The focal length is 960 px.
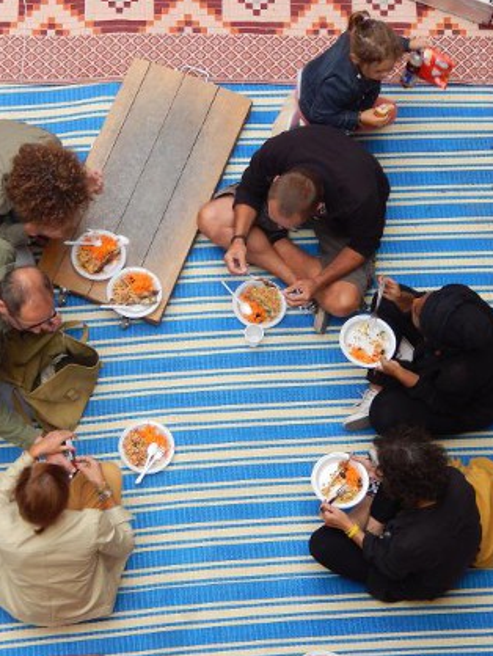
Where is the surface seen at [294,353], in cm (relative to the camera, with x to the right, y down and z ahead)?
(26, 14, 530)

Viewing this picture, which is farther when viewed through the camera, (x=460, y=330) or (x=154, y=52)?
(x=154, y=52)

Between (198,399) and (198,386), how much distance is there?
7 centimetres

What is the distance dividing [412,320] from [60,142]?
214 cm

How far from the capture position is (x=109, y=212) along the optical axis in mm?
5312

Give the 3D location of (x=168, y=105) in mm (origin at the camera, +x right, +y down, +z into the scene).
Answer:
(-444, -1269, 5472)

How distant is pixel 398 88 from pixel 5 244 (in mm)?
2556

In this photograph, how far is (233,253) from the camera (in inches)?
205

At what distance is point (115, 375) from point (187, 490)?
73 centimetres

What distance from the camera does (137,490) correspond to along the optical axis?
5.04 m

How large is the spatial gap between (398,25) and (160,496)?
323 cm

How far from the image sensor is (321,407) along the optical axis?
17.2 ft

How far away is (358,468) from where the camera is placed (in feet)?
16.5

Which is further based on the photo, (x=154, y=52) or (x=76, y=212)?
(x=154, y=52)

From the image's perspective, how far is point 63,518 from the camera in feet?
13.9

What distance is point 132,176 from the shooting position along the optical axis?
5.37 metres

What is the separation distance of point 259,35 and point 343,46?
3.19 ft

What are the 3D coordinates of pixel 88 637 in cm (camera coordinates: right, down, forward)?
(-79, 155, 483)

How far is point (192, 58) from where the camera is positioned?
5.73 metres

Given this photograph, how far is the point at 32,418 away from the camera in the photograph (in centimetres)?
504
